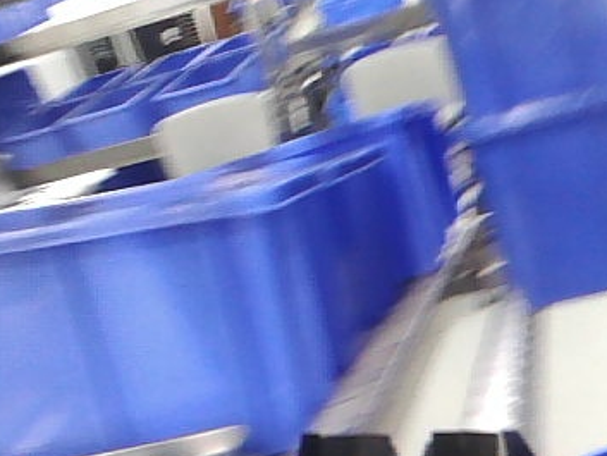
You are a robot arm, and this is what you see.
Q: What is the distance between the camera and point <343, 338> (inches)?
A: The depth is 24.6 inches.
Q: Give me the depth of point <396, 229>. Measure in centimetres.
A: The depth is 81.7 centimetres.
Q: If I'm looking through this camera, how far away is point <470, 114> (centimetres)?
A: Somewhere near 71.6 centimetres.
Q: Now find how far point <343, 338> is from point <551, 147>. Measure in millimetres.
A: It's about 256 millimetres.
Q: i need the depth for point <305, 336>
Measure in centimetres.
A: Close to 56.3 centimetres.
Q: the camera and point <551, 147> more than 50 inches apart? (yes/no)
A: no
